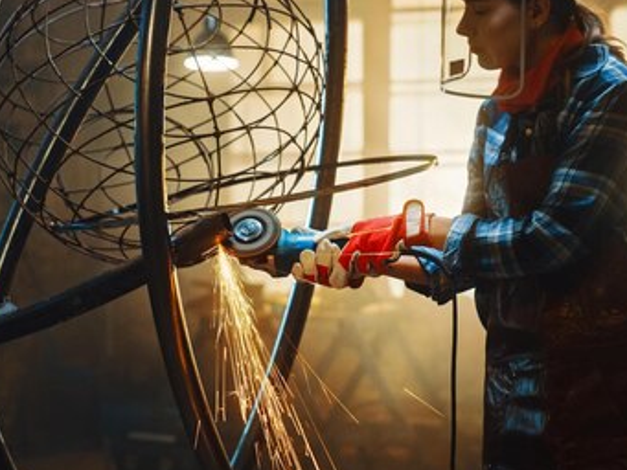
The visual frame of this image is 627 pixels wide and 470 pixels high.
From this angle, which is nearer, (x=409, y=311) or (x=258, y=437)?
(x=258, y=437)

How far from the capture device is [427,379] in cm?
830

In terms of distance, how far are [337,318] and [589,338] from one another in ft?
22.6

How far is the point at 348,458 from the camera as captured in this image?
7327 millimetres

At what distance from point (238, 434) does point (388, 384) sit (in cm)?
109

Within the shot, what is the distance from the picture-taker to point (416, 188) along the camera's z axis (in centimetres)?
916

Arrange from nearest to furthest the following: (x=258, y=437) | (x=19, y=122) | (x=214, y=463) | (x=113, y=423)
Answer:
(x=214, y=463), (x=258, y=437), (x=113, y=423), (x=19, y=122)

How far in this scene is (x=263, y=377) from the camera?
6.77 feet

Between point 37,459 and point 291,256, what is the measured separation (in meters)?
6.94

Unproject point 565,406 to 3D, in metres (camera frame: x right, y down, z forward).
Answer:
(0.37, 0.25, 1.76)

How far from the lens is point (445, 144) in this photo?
9.20m

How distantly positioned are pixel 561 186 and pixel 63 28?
26.7ft

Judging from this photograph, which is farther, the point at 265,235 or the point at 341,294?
the point at 341,294

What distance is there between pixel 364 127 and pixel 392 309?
5.50 ft

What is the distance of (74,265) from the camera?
30.6ft

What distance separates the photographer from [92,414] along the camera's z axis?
9.28 m

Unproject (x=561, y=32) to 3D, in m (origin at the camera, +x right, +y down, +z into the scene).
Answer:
(0.39, -0.32, 1.87)

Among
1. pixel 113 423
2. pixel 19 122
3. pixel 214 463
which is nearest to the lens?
pixel 214 463

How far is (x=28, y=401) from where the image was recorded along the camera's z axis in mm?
8939

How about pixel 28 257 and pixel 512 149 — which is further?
pixel 28 257

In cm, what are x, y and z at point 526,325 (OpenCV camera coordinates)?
(32, 14, 180)

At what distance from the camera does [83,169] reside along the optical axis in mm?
9306

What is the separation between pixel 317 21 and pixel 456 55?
25.6ft
